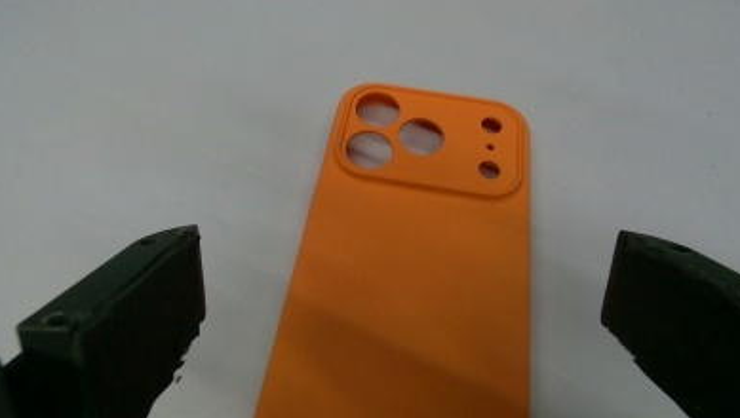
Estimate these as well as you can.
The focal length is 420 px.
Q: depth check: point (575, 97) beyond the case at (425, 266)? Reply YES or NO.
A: YES.
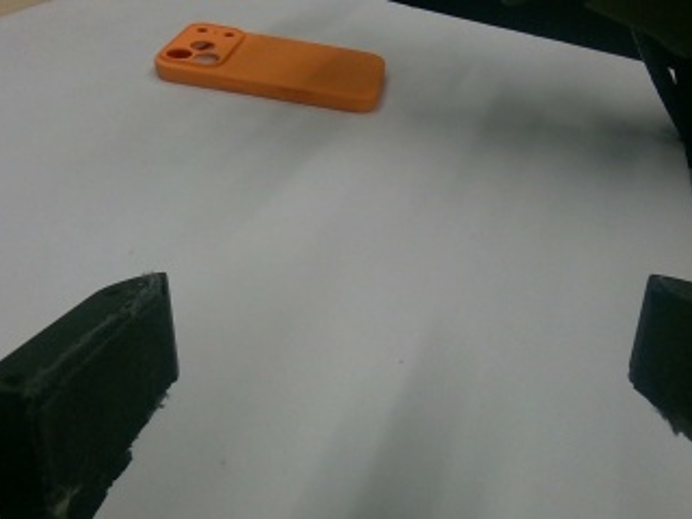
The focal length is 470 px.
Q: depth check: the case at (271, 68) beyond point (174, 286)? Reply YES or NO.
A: YES.
